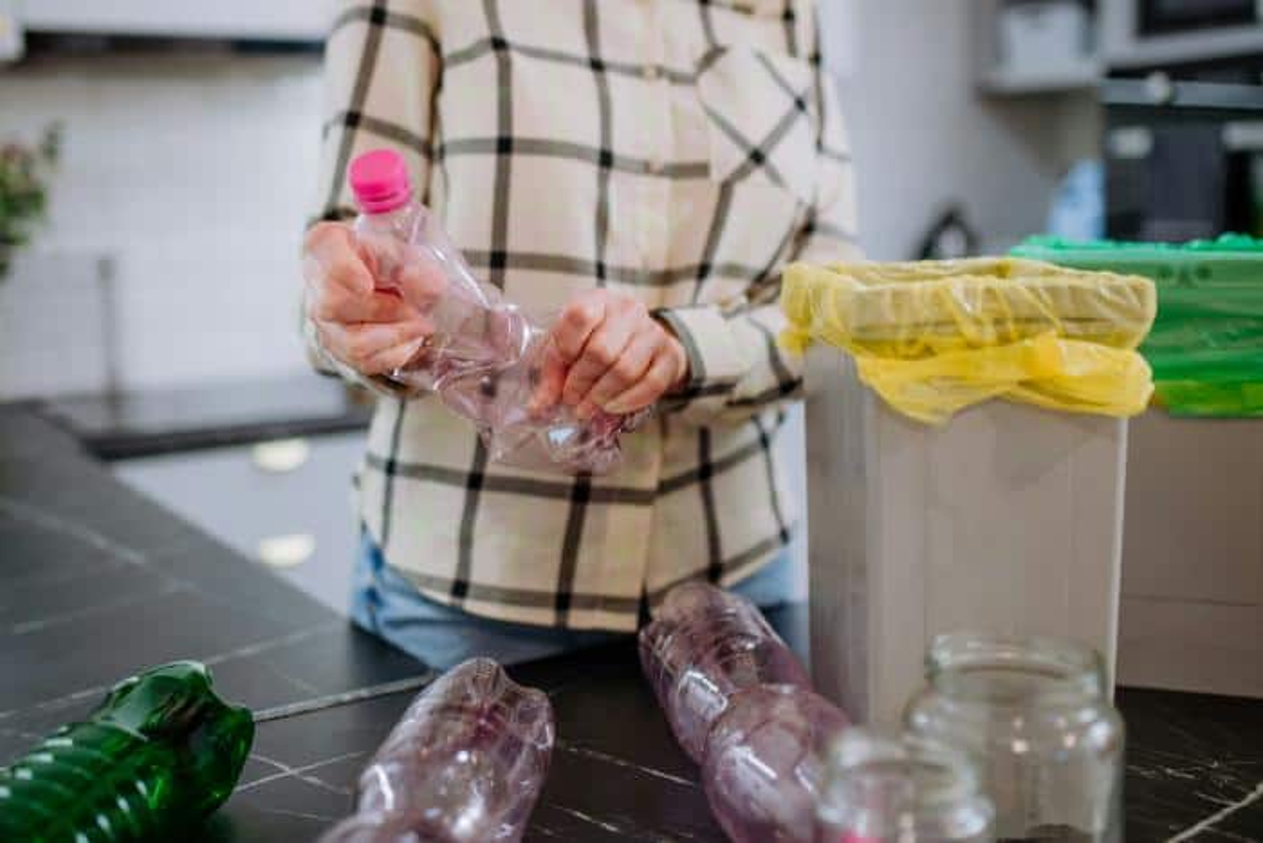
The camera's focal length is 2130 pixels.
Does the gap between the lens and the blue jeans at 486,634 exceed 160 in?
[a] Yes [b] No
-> [b]
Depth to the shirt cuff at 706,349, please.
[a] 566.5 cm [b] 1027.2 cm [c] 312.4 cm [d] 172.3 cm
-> [d]
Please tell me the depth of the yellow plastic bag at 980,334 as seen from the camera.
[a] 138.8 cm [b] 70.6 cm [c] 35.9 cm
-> [a]
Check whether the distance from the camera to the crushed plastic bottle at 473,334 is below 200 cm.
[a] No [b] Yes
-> [b]
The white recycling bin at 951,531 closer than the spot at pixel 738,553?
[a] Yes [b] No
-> [a]
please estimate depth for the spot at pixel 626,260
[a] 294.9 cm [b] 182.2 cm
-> [b]
